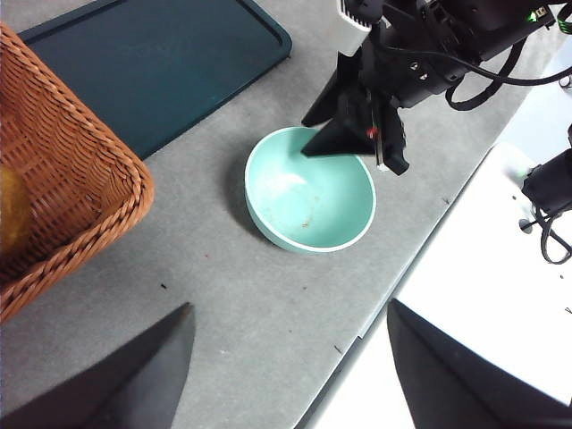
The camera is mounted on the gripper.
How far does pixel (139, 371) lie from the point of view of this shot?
The camera sees pixel (139, 371) at a depth of 8.6 centimetres.

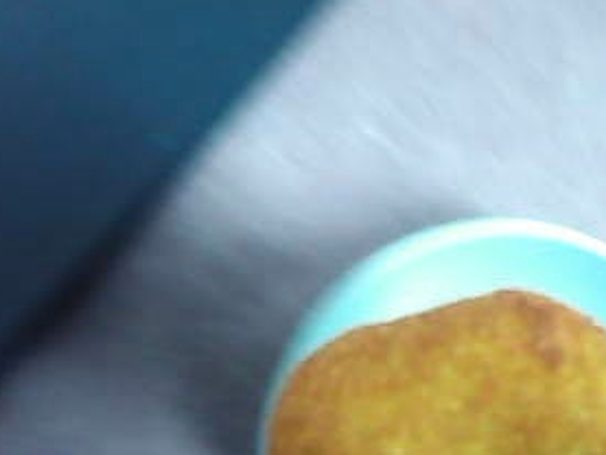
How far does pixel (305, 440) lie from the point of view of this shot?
The camera sees pixel (305, 440) at a depth of 11.3 centimetres.

